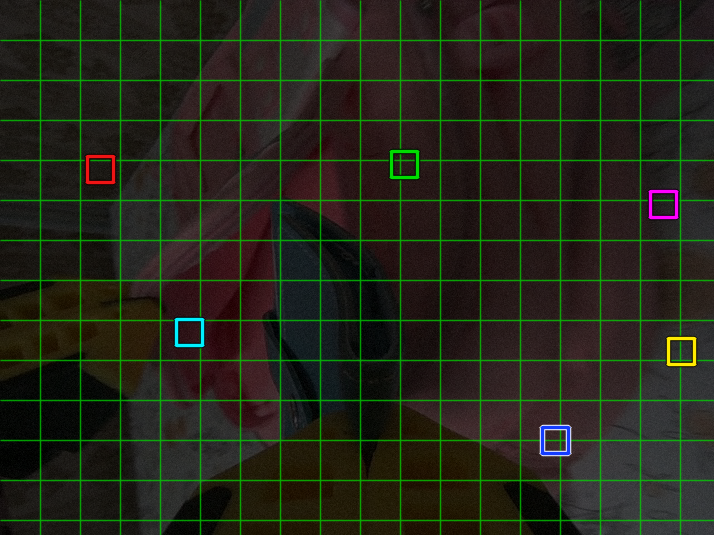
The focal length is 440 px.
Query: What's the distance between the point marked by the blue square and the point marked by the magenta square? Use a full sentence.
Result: The estimated distance from the point marked by the magenta square to the point marked by the blue square is 131 millimetres.
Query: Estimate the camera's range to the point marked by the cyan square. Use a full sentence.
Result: The point marked by the cyan square sits 217 millimetres from the camera.
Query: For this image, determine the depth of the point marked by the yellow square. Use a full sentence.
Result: The depth of the point marked by the yellow square is 211 millimetres.
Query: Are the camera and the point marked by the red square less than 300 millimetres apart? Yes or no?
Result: no
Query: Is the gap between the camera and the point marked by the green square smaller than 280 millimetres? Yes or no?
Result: yes
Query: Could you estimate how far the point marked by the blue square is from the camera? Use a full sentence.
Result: The depth at the point marked by the blue square is 208 millimetres.
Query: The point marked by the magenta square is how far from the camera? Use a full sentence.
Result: The range from the camera to the point marked by the magenta square is 219 millimetres.
